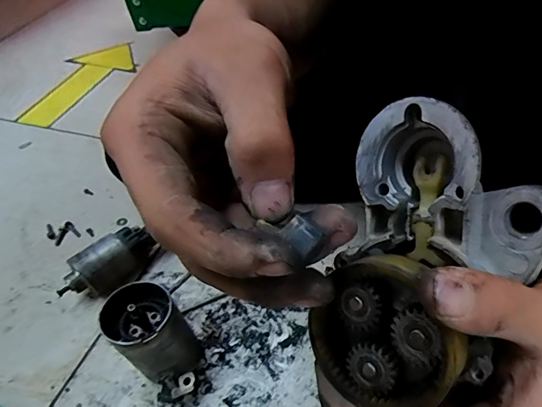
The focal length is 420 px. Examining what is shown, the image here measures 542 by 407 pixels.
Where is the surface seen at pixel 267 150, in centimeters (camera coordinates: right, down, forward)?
(0.0, -1.7, 14.4)

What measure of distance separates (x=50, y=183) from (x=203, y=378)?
40.6 centimetres

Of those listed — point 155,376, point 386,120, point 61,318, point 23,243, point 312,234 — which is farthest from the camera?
point 23,243

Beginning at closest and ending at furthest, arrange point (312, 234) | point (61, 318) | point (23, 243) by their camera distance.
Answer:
point (312, 234), point (61, 318), point (23, 243)

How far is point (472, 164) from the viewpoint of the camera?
14.6cm

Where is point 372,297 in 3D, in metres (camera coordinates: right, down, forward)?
(0.038, 0.034, 0.148)

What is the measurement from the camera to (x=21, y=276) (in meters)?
0.564

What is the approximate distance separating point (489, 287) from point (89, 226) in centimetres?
58.7

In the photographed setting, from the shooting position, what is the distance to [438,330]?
0.131 m

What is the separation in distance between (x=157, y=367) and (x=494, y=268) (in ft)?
1.147

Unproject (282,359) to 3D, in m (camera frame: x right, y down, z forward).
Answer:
(0.015, 0.172, 0.452)

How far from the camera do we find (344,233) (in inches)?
5.84

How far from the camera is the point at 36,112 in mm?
830

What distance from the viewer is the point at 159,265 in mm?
565

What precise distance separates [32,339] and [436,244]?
0.495m

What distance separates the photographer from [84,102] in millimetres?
854

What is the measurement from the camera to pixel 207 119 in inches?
6.42

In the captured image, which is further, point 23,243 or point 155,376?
point 23,243

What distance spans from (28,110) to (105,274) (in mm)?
457

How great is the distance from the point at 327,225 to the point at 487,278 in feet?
0.187

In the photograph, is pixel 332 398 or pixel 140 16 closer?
pixel 332 398

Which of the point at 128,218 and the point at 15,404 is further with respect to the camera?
the point at 128,218

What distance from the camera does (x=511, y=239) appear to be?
0.151 metres
